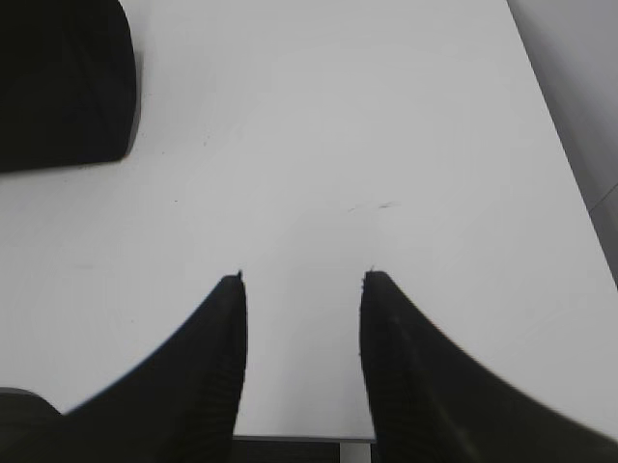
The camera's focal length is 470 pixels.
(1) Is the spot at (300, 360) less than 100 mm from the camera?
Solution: No.
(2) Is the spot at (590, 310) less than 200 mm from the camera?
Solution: No.
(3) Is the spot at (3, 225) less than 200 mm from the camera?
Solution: No.
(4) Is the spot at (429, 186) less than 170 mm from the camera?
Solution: No.
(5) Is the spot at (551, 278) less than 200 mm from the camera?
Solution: No.
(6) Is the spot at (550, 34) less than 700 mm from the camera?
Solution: Yes.
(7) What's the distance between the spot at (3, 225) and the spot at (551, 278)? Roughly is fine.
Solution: 417 mm.
